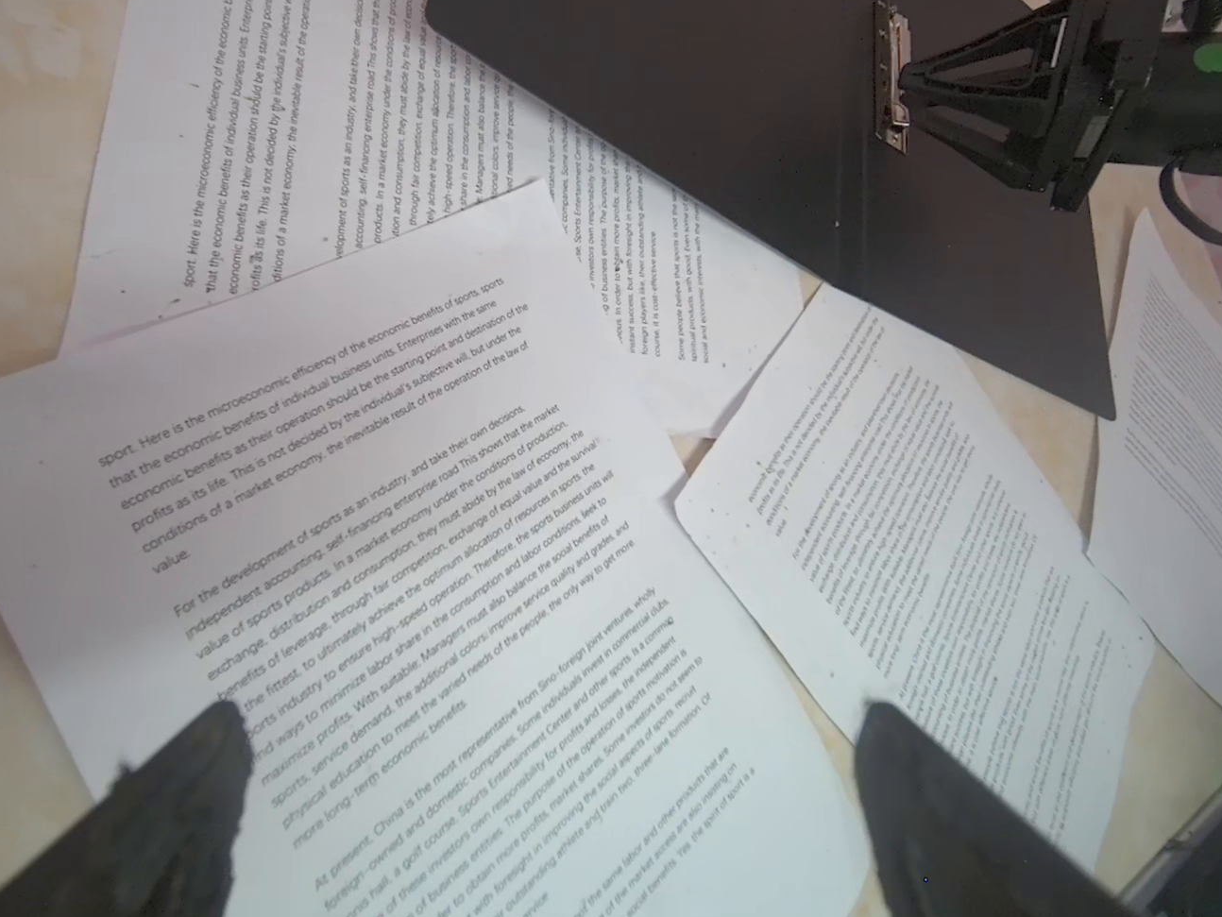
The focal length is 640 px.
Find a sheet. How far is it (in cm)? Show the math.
Position in the image: (868, 504)
Opposite edges: (764, 368), (1109, 814)
Apparent span = √((1109 - 764)² + (814 - 368)²) = 564 px
True span ≈ 29.2 cm
Distance from the camera = focal length × true span / apparent span = 640 × 29.2 / 564 = 33.1 cm
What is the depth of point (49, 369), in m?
0.179
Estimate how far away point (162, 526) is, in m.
0.184
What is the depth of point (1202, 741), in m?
0.382
